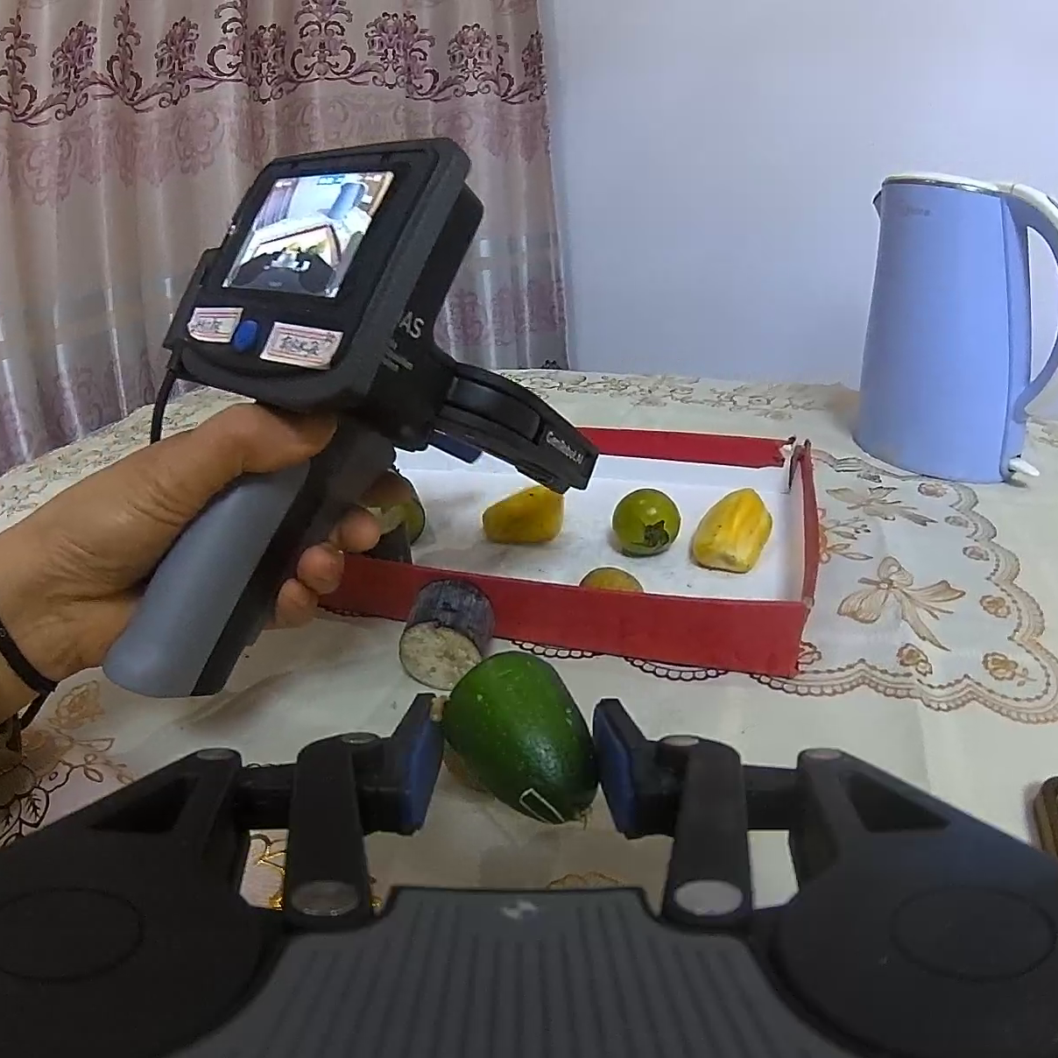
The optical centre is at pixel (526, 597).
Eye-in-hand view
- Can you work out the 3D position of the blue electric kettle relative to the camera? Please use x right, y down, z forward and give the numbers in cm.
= (32.1, -12.0, 40.0)
